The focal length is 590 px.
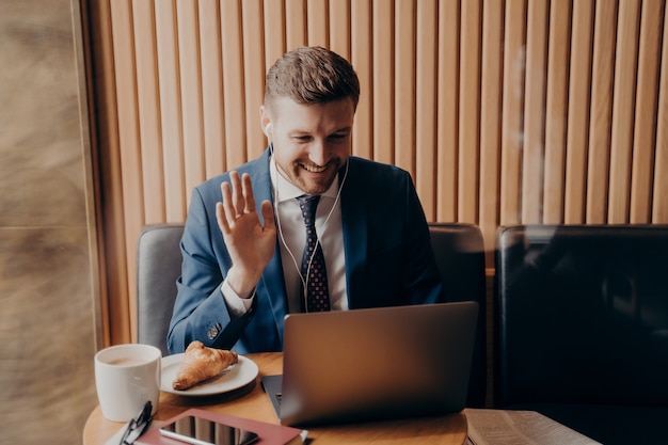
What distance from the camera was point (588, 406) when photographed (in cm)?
183

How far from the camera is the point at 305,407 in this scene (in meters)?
0.97

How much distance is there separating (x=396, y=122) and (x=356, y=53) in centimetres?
28

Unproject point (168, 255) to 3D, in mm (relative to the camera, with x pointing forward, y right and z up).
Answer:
(1865, -528, -105)

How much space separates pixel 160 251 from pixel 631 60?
173cm

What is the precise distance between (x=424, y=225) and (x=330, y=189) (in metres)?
0.32

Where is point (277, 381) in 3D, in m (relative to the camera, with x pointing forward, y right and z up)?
(1.21, -0.12, -0.33)

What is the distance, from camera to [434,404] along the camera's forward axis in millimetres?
1034

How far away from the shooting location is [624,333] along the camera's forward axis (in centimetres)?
187

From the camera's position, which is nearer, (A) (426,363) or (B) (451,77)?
(A) (426,363)

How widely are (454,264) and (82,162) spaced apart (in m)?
1.34

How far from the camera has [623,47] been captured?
2.04m

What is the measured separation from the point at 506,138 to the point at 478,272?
525mm

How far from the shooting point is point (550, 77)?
208 centimetres

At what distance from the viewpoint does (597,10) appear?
80.7 inches

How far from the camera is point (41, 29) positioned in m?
2.03

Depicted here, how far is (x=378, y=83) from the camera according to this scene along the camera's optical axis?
2096 mm

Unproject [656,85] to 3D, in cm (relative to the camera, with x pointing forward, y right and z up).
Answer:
(207, 114, 48)

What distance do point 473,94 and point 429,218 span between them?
47cm

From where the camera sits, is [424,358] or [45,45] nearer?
[424,358]

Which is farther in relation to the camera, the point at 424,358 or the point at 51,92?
the point at 51,92
